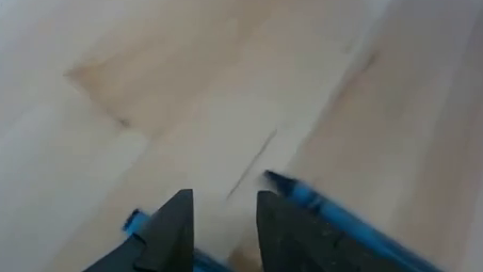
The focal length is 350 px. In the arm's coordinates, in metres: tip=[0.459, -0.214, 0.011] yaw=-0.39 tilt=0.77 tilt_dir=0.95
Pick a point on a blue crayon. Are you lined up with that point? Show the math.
Blue crayon: pixel (294, 190)
Where the gripper would land if lowered straight down: (219, 211)
Error right in the image ≈ 0.025 m
Error up in the image ≈ 0.007 m
Image right, in the arm's axes = (cos(yaw), sin(yaw)) = (cos(-0.39), sin(-0.39)) = (0.925, -0.380)
Image up, in the arm's axes = (-sin(yaw), cos(yaw)) = (0.380, 0.925)
Move = error right · image right + error up · image up = 0.025 · (0.925, -0.380) + 0.007 · (0.380, 0.925) = (0.026, -0.003) m
Target = tip + move = (0.459, -0.214) + (0.026, -0.003) = (0.485, -0.217) m
Distance to move = √(0.026² + (-0.003)²) = 0.026 m
Lined up (within 0.02 m)? 0.026 ≥ 0.02, so no
